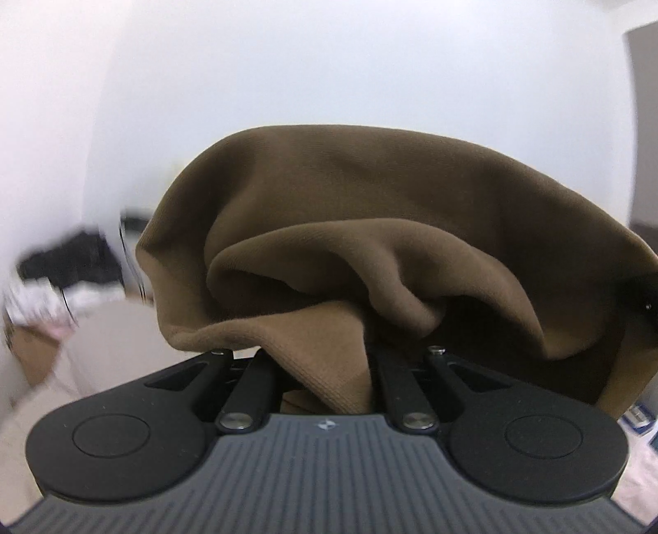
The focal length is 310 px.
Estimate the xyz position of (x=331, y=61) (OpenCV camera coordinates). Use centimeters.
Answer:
(0.3, -67.9, 91.2)

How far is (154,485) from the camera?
0.121 ft

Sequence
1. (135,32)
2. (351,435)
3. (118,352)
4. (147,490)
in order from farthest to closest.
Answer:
(135,32), (118,352), (351,435), (147,490)

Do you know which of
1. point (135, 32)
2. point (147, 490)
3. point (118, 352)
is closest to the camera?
point (147, 490)

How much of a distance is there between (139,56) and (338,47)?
79.8 cm

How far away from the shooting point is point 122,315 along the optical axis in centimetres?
67.1

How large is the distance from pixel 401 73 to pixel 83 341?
126.8cm

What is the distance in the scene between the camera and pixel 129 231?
1.01 metres

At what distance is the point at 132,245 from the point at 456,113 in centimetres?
129.9

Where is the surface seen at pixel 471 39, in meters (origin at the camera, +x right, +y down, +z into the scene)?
(0.535, -0.834, 0.863)

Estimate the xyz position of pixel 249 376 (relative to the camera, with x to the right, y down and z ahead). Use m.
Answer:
(-0.023, 0.033, 0.082)

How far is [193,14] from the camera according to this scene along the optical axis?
32.76 inches

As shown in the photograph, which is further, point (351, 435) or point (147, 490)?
point (351, 435)

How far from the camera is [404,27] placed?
0.87 metres

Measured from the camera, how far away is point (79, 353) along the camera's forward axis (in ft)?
1.83

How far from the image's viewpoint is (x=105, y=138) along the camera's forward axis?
3.091 ft

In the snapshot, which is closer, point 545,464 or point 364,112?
point 545,464

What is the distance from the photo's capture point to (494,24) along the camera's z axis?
0.83m

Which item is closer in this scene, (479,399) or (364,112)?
(479,399)

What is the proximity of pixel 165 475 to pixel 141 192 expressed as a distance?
4.034 feet

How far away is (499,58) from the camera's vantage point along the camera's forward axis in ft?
2.88

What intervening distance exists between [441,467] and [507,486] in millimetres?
14

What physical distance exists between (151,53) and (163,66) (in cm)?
10.5
